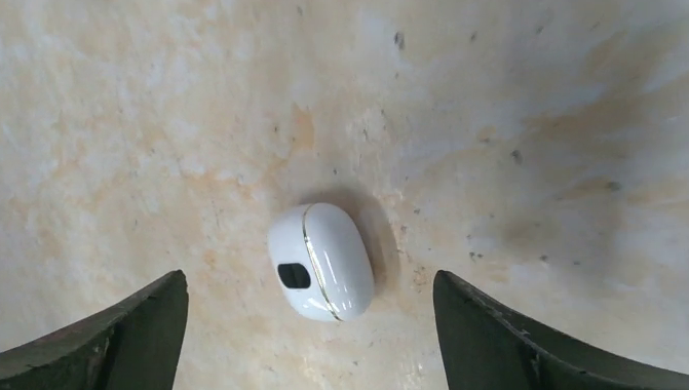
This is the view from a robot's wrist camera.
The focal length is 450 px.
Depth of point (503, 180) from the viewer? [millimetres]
155 millimetres
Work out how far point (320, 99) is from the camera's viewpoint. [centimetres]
18.3 centimetres
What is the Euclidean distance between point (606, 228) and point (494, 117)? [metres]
0.049 metres
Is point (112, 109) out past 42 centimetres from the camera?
no
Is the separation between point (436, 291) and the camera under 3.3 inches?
no
